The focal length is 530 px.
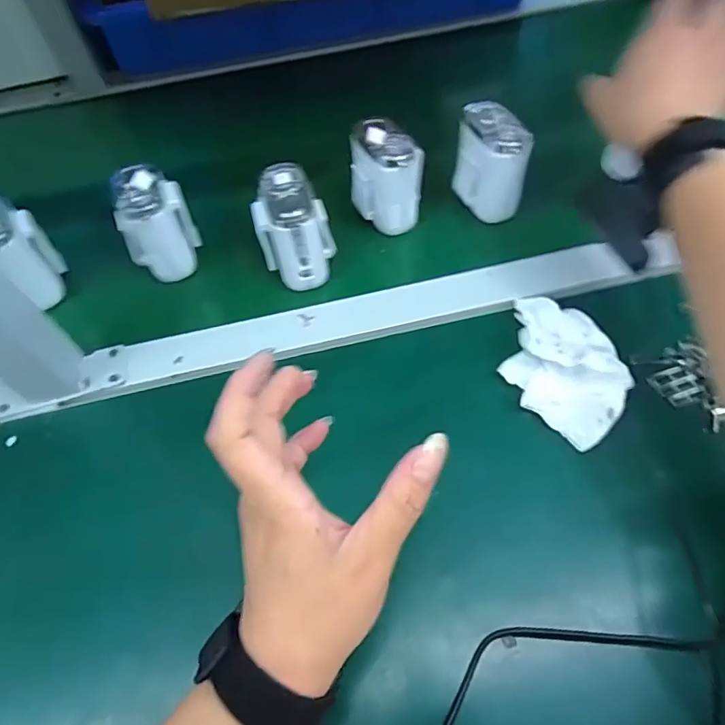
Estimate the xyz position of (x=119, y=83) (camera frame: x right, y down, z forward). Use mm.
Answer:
(-296, -340, 640)

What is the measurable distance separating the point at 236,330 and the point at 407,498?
0.251m

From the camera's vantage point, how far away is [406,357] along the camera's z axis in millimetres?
374

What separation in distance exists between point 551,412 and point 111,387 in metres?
0.333

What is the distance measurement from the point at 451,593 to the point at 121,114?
0.693 m

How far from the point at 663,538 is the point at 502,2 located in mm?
682

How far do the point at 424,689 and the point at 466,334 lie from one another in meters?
0.225

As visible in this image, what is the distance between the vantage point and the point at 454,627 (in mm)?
312

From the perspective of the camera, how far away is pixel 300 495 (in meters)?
0.223

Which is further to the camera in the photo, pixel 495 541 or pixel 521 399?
pixel 521 399

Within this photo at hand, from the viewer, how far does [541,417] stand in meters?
0.370

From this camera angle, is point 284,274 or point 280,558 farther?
point 284,274

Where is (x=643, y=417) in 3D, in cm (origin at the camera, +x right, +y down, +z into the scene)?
(19.4, 3.8, 36.4)

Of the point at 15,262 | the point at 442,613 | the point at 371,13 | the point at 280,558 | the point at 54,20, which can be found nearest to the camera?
the point at 280,558

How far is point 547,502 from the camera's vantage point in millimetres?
345

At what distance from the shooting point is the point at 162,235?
43.3 centimetres

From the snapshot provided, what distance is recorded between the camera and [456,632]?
1.018ft

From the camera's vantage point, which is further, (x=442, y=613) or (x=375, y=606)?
(x=442, y=613)

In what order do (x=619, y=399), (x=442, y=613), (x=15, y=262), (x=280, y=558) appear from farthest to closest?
(x=15, y=262)
(x=619, y=399)
(x=442, y=613)
(x=280, y=558)

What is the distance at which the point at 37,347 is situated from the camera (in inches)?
14.53

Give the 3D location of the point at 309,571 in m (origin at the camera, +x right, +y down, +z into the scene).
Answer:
(-0.022, 0.086, 0.215)

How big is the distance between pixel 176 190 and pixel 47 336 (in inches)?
6.25

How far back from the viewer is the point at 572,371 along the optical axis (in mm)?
383
